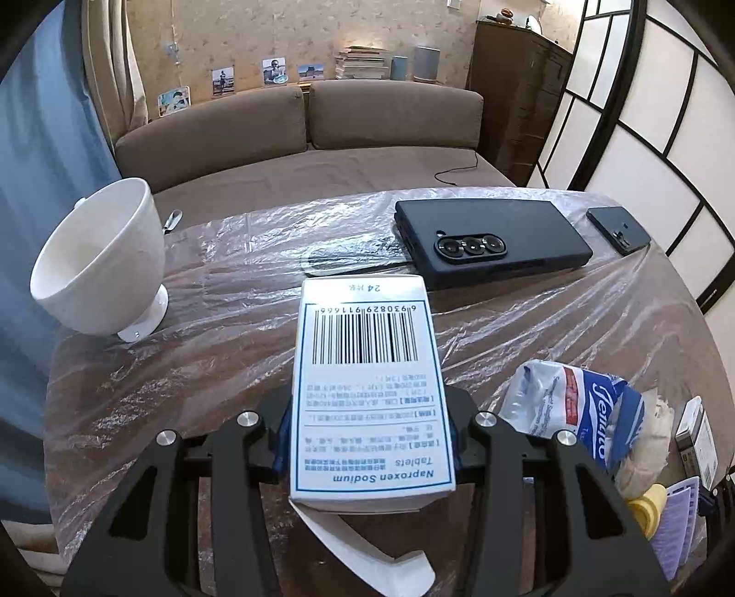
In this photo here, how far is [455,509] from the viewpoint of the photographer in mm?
91

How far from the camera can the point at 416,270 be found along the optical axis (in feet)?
0.55

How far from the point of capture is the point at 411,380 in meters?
0.08

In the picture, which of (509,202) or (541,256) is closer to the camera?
(541,256)

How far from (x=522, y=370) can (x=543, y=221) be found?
0.14 m

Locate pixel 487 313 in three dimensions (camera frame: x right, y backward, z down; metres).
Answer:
(0.070, -0.151, 0.008)

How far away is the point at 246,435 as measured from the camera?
69mm

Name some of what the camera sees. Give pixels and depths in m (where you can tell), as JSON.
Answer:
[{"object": "white tablet box", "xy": [370, 391], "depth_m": 0.077}, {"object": "crumpled tissue packet", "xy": [574, 413], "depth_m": 0.089}, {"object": "white cup", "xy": [99, 262]}, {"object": "dark phone", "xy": [492, 244], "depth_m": 0.162}, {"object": "plastic-covered table", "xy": [574, 331], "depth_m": 0.146}]

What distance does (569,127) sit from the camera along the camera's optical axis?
928mm

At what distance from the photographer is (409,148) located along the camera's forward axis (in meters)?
1.30

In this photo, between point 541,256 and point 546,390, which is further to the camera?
point 541,256

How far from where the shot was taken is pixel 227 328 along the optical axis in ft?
0.45

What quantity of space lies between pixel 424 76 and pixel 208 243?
168.6cm

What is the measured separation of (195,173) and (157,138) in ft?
0.88

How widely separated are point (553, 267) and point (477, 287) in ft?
0.24

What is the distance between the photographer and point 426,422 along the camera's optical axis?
72 mm

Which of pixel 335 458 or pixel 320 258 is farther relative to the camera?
pixel 320 258

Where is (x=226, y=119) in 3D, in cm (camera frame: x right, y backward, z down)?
(-59.5, -92.8, -77.6)
